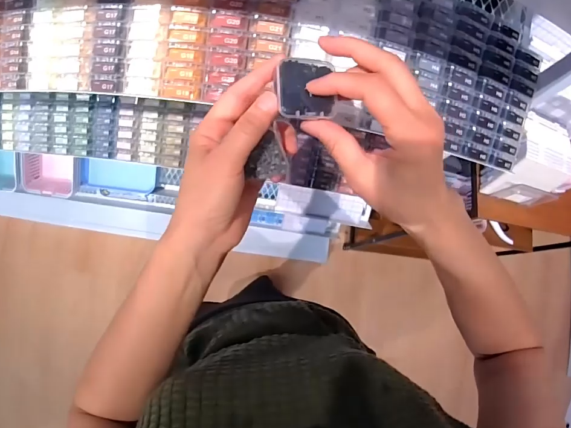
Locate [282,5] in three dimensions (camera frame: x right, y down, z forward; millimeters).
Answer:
(0, -214, 339)

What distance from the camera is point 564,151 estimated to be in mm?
514

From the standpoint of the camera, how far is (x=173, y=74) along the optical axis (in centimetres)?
35.4

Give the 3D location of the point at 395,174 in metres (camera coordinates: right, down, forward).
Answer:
(0.074, -0.027, 0.243)

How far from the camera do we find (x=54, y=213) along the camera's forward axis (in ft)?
4.108

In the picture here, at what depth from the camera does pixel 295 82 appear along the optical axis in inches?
10.17

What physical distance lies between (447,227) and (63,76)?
41.2cm

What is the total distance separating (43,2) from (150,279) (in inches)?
13.46

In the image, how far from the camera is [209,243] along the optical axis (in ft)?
0.896

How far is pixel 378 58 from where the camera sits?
22.8cm

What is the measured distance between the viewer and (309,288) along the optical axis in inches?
54.91

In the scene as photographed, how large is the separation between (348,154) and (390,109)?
0.051 meters

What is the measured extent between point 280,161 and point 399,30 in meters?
0.213

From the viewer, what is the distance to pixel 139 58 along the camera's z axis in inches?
13.74

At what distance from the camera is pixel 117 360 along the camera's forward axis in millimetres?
273

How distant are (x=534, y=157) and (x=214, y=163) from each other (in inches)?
20.65

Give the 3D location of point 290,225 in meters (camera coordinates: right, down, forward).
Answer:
(0.017, 0.039, 1.222)
